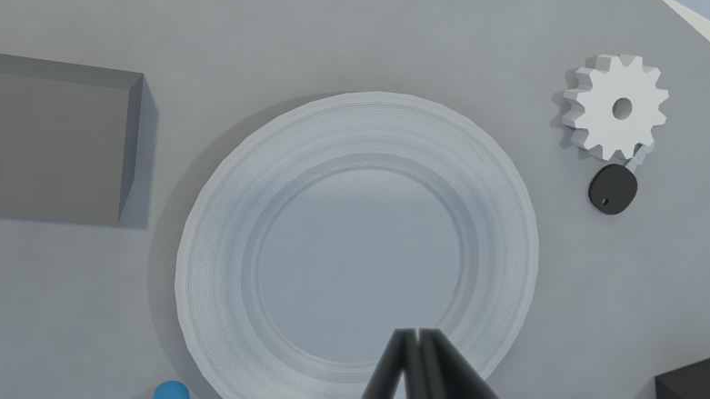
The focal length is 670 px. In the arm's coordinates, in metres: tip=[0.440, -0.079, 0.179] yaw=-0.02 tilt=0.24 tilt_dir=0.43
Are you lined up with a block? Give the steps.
Block: pixel (57, 139)
Going straight down, the gripper lands at: (271, 126)
Error right in the image: about -0.079 m
Error up in the image: about 0.005 m
Image right, in the arm's axes = (cos(yaw), sin(yaw)) = (cos(-0.02), sin(-0.02)) = (1.000, -0.020)
Image up, in the arm's axes = (-sin(yaw), cos(yaw)) = (0.020, 1.000)
Move = error right * image right + error up * image up = -0.079 * (1.000, -0.020) + 0.005 * (0.020, 1.000) = (-0.079, 0.007) m
Target = tip + move = (0.440, -0.079) + (-0.079, 0.007) = (0.361, -0.072) m
Length of the move = sqrt((-0.079)^2 + 0.007^2) = 0.079 m
Lined up (within 0.02 m)? 0.079 >= 0.02, so no
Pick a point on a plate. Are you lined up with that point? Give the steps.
Plate: pixel (354, 247)
Going straight down, the gripper lands at: (271, 126)
Error right in the image: about 0.041 m
Error up in the image: about -0.065 m
Image right, in the arm's axes = (cos(yaw), sin(yaw)) = (cos(-0.02), sin(-0.02)) = (1.000, -0.020)
Image up, in the arm's axes = (-sin(yaw), cos(yaw)) = (0.020, 1.000)
Move = error right * image right + error up * image up = 0.041 * (1.000, -0.020) + (-0.065) * (0.020, 1.000) = (0.040, -0.066) m
Target = tip + move = (0.440, -0.079) + (0.040, -0.066) = (0.480, -0.145) m
Length of the move = sqrt(0.040^2 + (-0.066)^2) = 0.077 m
Lined up (within 0.02 m)? 0.077 >= 0.02, so no
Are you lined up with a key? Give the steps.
Key: pixel (617, 184)
Going straight down, the gripper lands at: (271, 126)
Error right in the image: about 0.190 m
Error up in the image: about -0.039 m
Image right, in the arm's axes = (cos(yaw), sin(yaw)) = (cos(-0.02), sin(-0.02)) = (1.000, -0.020)
Image up, in the arm's axes = (-sin(yaw), cos(yaw)) = (0.020, 1.000)
Move = error right * image right + error up * image up = 0.190 * (1.000, -0.020) + (-0.039) * (0.020, 1.000) = (0.189, -0.043) m
Target = tip + move = (0.440, -0.079) + (0.189, -0.043) = (0.629, -0.122) m
Length of the move = sqrt(0.189^2 + (-0.043)^2) = 0.194 m
Lined up (within 0.02 m)? 0.194 >= 0.02, so no
